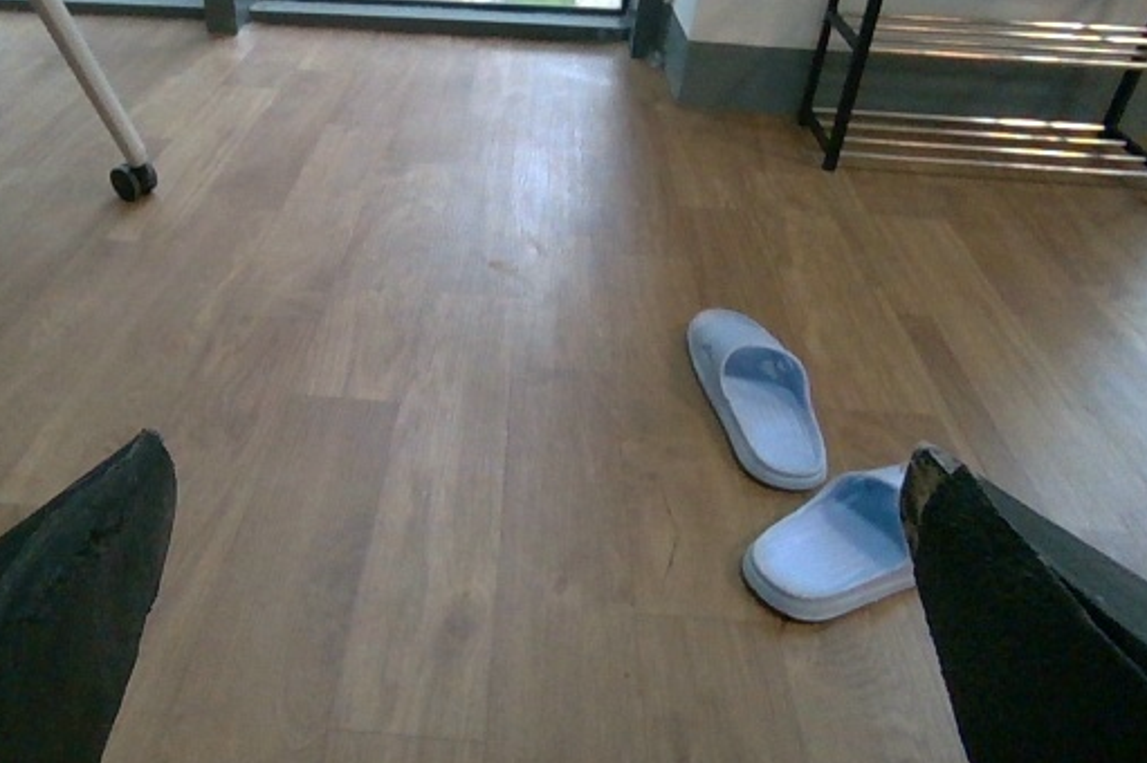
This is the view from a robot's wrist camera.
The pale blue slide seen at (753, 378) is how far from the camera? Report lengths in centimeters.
Roughly 85.1 cm from the viewpoint.
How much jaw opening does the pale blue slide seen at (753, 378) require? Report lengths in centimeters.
That'd be about 8.9 cm.
